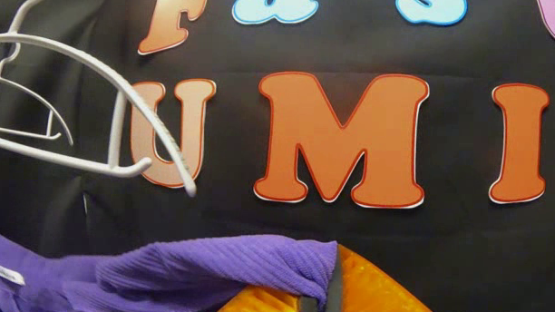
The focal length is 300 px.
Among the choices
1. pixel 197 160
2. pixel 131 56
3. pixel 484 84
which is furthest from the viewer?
pixel 131 56

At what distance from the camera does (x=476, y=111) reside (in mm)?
535

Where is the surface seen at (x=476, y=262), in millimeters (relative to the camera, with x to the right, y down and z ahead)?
(451, 307, 527)

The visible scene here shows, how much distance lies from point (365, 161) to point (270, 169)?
210 millimetres

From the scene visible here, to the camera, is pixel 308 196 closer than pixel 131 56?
Yes

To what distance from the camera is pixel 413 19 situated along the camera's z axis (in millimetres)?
575

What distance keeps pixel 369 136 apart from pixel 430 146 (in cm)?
13.9

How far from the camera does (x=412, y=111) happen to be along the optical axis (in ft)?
1.885

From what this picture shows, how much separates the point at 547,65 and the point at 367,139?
550 millimetres

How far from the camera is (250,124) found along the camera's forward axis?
26.66 inches

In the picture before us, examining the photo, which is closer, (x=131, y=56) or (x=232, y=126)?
(x=232, y=126)

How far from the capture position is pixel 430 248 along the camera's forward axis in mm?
562

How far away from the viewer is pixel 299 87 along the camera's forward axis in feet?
2.119

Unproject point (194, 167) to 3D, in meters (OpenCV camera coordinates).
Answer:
(-0.210, 0.036, 0.715)

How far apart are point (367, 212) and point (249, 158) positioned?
0.301 metres

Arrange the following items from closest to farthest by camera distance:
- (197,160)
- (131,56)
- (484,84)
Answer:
(484,84) → (197,160) → (131,56)

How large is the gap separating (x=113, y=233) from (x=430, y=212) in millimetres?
934

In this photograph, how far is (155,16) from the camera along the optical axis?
31.47 inches

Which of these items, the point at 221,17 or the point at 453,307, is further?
the point at 221,17

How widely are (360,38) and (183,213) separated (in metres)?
0.670

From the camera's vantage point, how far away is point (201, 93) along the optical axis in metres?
0.717

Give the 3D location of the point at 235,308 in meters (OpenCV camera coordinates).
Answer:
(-0.018, 0.067, 0.098)

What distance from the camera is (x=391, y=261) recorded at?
1.923 feet
